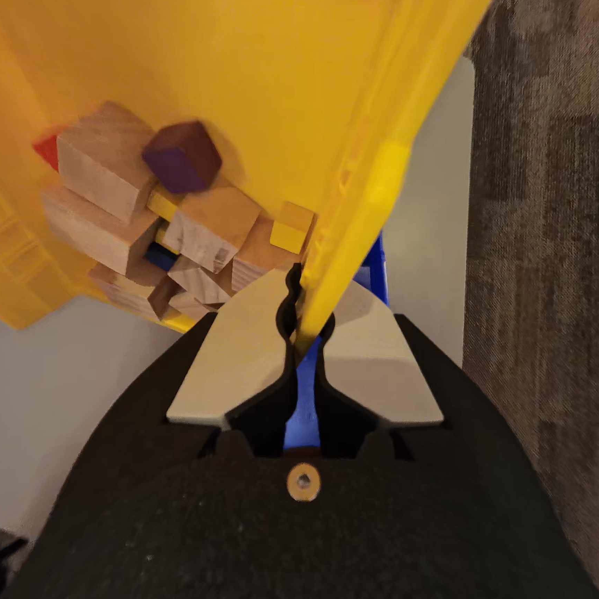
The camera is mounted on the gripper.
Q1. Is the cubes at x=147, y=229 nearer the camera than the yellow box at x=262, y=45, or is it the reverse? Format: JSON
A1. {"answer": "yellow box"}

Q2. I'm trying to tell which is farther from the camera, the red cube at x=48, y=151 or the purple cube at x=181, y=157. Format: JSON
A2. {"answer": "red cube"}

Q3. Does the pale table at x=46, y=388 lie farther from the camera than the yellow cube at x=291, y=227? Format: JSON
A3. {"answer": true}

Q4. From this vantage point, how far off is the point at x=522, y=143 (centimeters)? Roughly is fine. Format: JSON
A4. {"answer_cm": 92}

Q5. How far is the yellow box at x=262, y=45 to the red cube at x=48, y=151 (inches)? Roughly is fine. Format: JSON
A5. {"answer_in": 5}

